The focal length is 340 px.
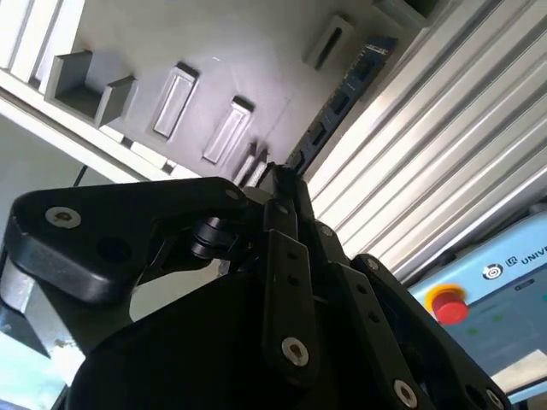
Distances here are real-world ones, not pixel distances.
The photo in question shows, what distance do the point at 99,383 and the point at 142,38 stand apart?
24.9 cm

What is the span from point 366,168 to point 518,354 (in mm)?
274

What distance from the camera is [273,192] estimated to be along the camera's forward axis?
0.139m

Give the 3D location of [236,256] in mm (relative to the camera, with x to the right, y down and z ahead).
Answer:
(-12, 17, 112)

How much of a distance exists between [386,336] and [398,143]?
9.20 inches

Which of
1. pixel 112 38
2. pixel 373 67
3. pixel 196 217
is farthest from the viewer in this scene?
pixel 112 38

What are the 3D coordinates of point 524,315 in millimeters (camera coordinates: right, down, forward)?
(252, 111, 334)

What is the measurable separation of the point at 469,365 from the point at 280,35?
0.740ft

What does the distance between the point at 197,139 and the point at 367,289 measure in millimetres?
214

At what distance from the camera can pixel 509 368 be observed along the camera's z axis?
14.64 inches

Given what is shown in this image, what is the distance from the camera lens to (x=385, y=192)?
305mm

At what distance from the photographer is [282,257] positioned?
88 millimetres

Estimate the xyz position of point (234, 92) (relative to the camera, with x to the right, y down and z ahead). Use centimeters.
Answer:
(-2.9, -8.5, 25.7)

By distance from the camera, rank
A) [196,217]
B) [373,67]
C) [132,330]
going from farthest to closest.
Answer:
1. [373,67]
2. [196,217]
3. [132,330]

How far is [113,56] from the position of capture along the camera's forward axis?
0.247m

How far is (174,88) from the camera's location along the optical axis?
251mm

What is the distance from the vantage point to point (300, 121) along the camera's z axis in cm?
26.6

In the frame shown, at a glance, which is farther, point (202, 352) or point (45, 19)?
point (45, 19)

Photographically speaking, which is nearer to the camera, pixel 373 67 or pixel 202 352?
pixel 202 352

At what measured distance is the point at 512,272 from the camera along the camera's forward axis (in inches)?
11.95

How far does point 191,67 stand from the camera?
0.248 m

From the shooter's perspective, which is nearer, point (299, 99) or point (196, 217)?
point (196, 217)

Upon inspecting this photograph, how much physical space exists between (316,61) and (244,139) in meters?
0.081
